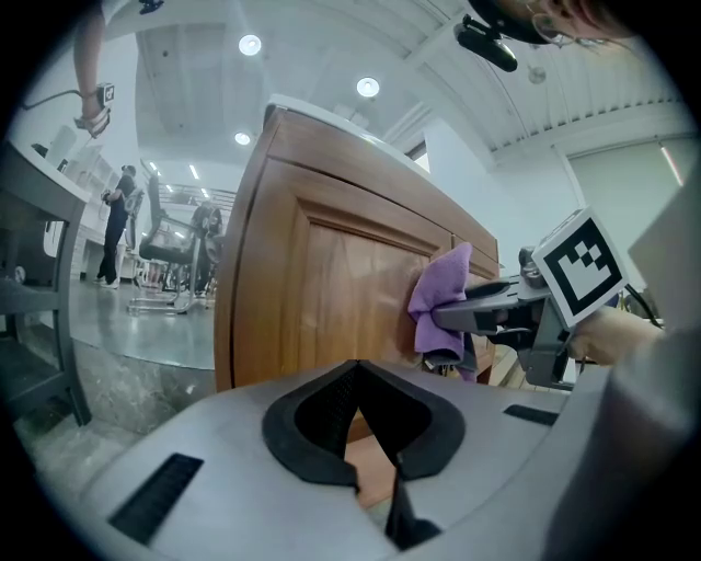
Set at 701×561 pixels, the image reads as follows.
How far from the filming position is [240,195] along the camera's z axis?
107 millimetres

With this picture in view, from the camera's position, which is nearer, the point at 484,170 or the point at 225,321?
the point at 225,321

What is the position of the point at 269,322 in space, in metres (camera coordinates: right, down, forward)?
(-0.064, 0.033, 0.117)

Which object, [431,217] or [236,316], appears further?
[431,217]

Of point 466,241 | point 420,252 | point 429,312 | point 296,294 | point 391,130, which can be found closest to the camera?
point 296,294

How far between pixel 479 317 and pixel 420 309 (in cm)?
6.5

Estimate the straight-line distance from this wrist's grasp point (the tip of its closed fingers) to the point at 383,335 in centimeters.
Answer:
7.2

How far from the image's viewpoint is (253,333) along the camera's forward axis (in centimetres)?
11.0

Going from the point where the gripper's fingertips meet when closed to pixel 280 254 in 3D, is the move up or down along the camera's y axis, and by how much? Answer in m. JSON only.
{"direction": "up", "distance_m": 0.073}

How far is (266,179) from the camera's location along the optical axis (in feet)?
0.39

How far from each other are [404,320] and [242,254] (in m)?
0.18

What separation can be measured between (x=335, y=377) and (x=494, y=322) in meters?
0.15

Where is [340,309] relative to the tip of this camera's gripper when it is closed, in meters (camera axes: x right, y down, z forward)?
(-0.021, -0.026, 0.044)

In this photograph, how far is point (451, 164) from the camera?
2.50m

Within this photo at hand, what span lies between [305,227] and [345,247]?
0.04 m

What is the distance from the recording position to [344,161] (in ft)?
0.51

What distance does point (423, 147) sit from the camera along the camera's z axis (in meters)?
3.57

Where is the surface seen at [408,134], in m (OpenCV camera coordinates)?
(1.440, -3.906, 3.461)

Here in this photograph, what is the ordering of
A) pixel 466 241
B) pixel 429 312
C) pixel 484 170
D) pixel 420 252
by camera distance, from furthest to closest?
pixel 484 170
pixel 466 241
pixel 420 252
pixel 429 312

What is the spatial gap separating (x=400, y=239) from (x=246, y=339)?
18.4cm

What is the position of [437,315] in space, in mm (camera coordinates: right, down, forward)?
(94, 40, 173)

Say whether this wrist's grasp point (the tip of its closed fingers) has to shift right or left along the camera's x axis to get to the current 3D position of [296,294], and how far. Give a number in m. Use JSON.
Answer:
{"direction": "left", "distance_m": 0.056}

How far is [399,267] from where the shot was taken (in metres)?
0.19

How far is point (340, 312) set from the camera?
154 mm

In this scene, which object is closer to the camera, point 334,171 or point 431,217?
point 334,171

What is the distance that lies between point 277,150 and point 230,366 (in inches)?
7.32

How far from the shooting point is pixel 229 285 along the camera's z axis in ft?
0.34
